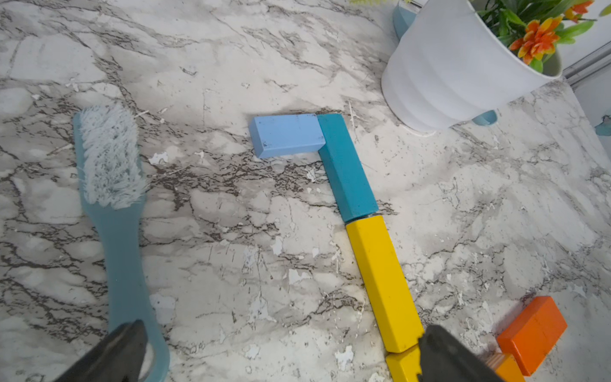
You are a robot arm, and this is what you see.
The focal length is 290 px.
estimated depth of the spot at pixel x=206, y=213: 19.8 centimeters
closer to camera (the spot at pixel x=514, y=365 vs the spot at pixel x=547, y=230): the spot at pixel x=514, y=365
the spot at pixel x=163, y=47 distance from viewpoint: 22.3 centimeters
